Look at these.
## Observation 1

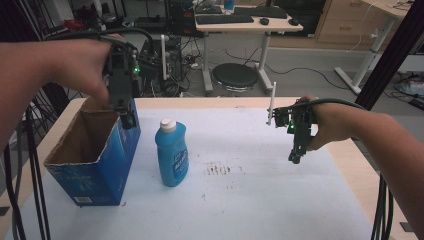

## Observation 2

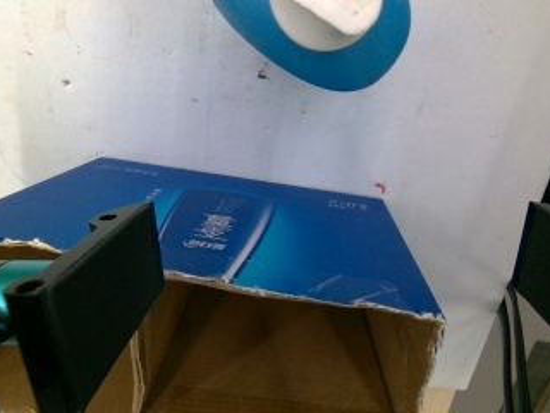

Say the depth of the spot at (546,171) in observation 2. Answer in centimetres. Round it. 30
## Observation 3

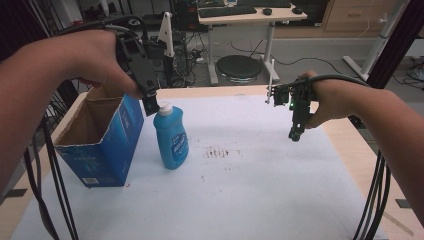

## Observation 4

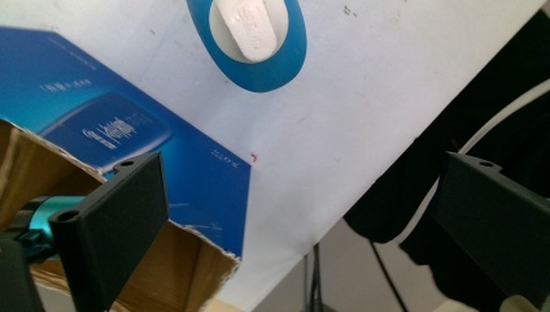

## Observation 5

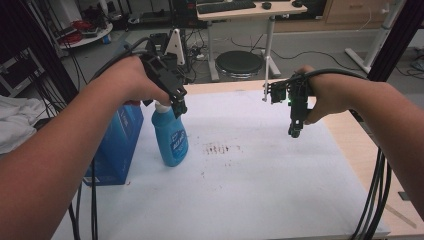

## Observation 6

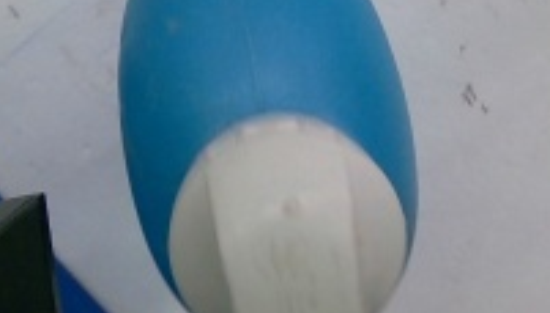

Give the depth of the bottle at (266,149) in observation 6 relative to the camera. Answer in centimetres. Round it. 8
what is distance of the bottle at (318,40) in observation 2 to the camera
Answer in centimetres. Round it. 11
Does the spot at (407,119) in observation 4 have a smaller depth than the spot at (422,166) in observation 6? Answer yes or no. No.
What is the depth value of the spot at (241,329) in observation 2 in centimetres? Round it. 29
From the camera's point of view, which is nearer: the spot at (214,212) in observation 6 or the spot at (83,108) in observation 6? spot at (214,212) in observation 6
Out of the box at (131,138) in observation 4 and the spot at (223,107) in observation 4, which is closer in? box at (131,138) in observation 4
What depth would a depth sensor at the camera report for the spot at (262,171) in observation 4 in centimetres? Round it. 35
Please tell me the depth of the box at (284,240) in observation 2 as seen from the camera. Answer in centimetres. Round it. 22
